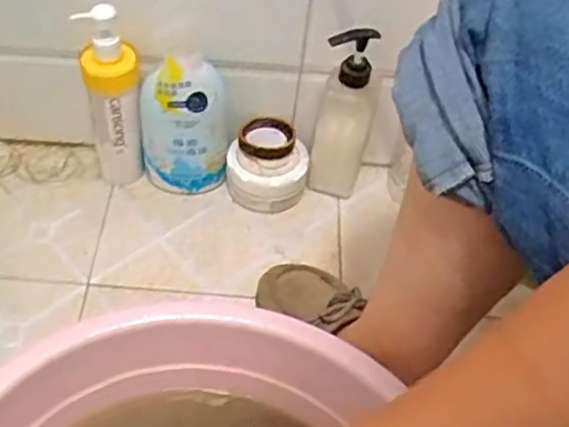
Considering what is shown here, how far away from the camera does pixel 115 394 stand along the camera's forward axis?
571mm

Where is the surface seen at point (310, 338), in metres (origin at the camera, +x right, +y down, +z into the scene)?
(0.019, 0.103, 0.551)

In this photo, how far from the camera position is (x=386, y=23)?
773 millimetres

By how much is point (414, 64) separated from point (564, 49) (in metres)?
0.098

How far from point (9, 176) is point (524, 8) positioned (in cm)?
73.5

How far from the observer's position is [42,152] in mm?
974

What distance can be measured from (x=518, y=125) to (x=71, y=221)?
0.629 meters

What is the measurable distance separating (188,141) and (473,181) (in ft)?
1.579

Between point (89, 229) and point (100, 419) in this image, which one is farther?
point (89, 229)

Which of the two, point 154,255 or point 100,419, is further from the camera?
point 154,255

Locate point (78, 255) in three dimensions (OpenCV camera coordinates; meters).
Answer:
(-0.266, 0.054, 0.837)

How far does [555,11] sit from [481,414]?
0.713ft

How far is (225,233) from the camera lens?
2.886 ft

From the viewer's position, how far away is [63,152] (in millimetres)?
971

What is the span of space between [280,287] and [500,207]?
367 millimetres

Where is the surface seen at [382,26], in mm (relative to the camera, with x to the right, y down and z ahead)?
(103, -204, 774)

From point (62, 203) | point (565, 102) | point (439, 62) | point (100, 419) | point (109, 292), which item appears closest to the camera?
point (565, 102)

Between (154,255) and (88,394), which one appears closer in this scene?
(88,394)

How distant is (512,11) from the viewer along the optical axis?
40.6cm

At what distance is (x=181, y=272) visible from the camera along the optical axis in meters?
0.826

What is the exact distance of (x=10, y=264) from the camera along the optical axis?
0.805 m

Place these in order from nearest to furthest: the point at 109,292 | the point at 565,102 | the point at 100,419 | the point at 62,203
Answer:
the point at 565,102, the point at 100,419, the point at 109,292, the point at 62,203

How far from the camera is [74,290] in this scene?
2.601 feet
